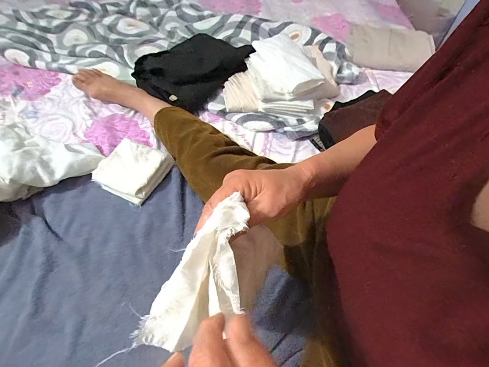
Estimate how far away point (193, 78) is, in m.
0.734
